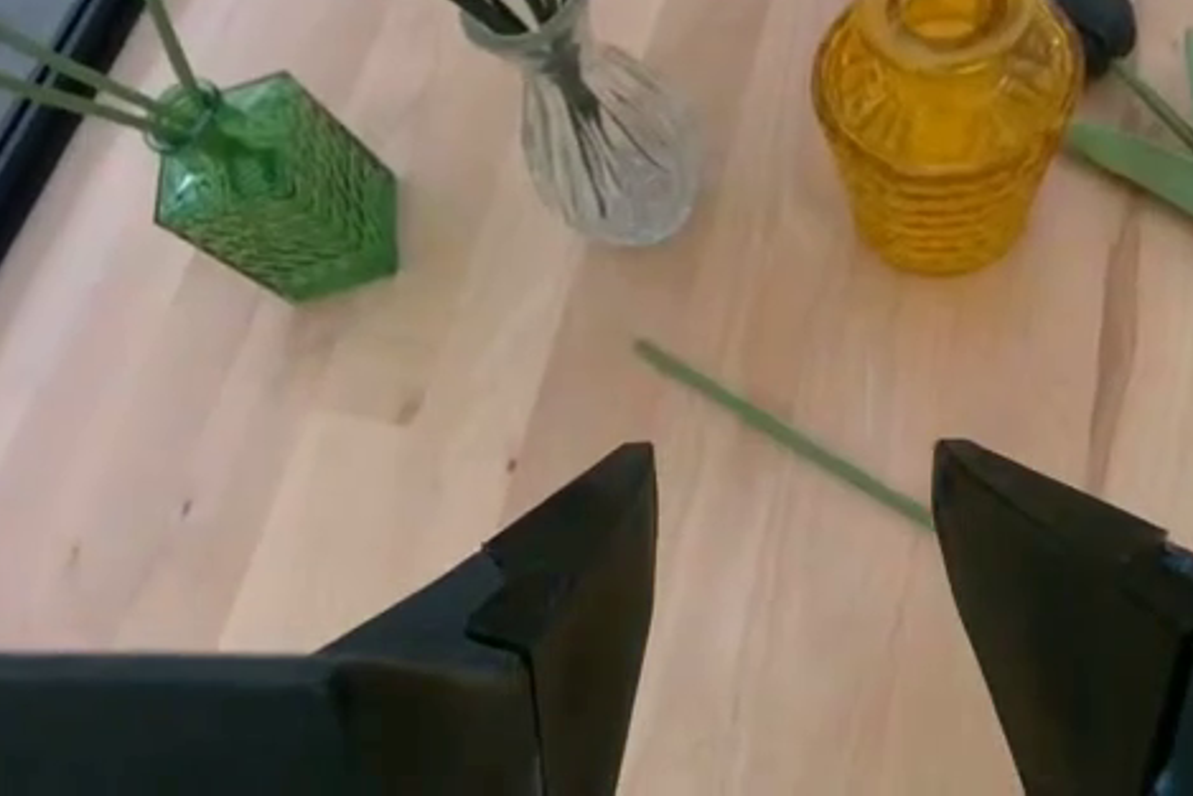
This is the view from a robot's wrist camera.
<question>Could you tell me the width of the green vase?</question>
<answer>My estimate is 8.6 cm.</answer>
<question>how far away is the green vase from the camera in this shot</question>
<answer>28.3 cm or so.</answer>
